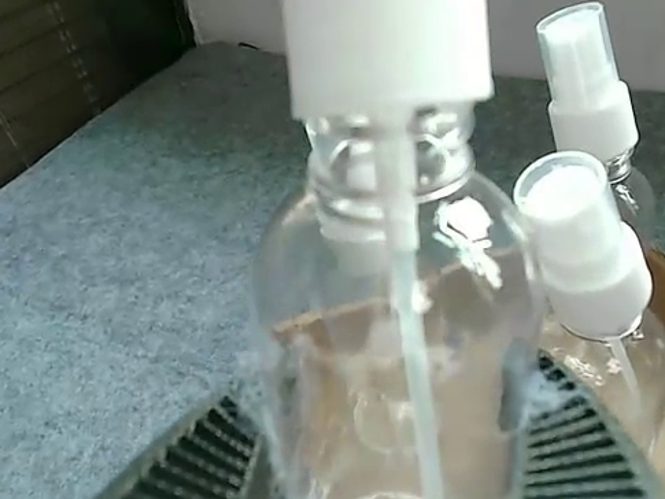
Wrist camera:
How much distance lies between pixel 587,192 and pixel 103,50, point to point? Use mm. 528 mm
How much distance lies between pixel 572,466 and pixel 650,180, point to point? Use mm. 298 mm
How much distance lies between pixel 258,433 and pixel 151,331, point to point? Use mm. 236 mm
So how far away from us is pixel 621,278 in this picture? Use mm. 137 mm
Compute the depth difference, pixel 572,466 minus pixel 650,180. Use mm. -254 mm
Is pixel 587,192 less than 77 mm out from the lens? No
